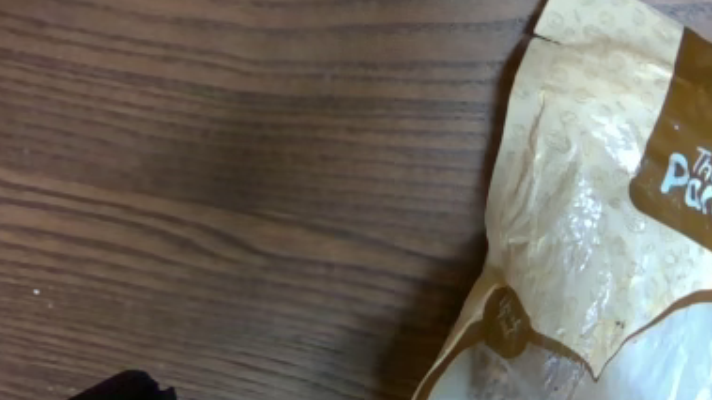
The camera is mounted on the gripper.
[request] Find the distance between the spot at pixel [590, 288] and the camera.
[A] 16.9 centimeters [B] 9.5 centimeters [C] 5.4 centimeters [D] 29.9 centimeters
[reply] [A]
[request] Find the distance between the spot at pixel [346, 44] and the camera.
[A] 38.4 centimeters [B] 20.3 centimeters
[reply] [B]
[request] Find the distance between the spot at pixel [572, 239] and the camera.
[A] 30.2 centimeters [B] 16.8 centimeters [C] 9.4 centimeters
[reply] [B]
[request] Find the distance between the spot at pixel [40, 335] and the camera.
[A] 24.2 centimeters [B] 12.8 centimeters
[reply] [A]
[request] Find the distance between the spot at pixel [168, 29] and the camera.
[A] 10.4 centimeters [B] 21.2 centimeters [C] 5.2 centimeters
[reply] [B]
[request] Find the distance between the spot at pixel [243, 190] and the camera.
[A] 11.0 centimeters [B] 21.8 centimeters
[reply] [B]
